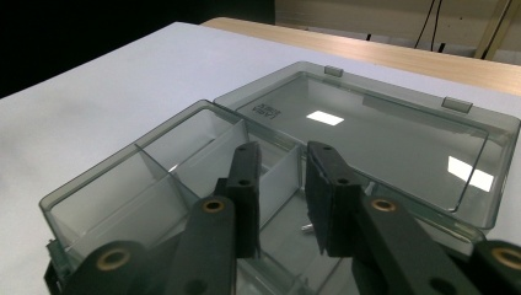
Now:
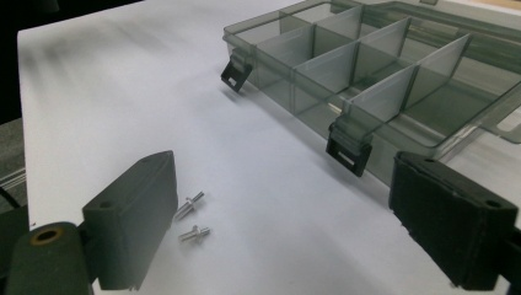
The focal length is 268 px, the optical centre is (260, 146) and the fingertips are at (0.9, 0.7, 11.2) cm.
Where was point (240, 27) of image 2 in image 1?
[60, 194]
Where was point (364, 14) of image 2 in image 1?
[249, 133]
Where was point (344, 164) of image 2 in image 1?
out of view
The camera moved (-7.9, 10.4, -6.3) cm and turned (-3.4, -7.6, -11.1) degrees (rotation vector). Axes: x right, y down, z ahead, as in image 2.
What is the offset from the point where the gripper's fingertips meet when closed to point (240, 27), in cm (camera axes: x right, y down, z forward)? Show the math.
Same point in image 1: (60, 194)
Lens distortion: small
Corrected for the turn = (60, 194) rotated by (3.4, 7.6, 11.1) degrees = (108, 142)
Shift in x = 108 - 240 = -132 px
Pixels from centre = 108 - 260 = -152 px
Depth = (focal length * move right - pixels from centre * move ahead) / shift = (268 * (-7.9) - (-152) * (-6.3)) / (-132) = (-2117.2 - 957.6) / (-132) = -3074.8 / (-132) = 23.3 cm
Right of the camera = (x - centre x) * depth / focal length = (240 - 260) * 23.3 / 268 = -1.7 cm
Down from the camera = (y - centre y) * depth / focal length = (27 - 146) * 23.3 / 268 = -10.3 cm
Offset = (right, down, depth) - fingertips = (-1.7, -10.3, 23.3) - (0.9, 0.7, 11.2) = (-2.6, -11.0, 12.1) cm
Between the fingers? no
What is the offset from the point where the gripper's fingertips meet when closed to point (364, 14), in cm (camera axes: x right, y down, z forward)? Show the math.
Same point in image 1: (249, 133)
Lens distortion: small
Corrected for the turn = (249, 133) rotated by (3.4, 7.6, 11.1) degrees = (289, 119)
Shift in y = 119 - 14 = 105 px
Pixels from centre = 119 - 146 = -27 px
Depth = (focal length * move down - pixels from centre * move ahead) / shift = (268 * 10.4 - (-27) * (-6.3)) / 105 = (2787.2 - 170.1) / 105 = 2617.1 / 105 = 24.9 cm
Right of the camera: about 9.8 cm
Down from the camera: about -12.4 cm
Offset = (right, down, depth) - fingertips = (9.8, -12.4, 24.9) - (0.9, 0.7, 11.2) = (8.9, -13.1, 13.7) cm
Between the fingers? no
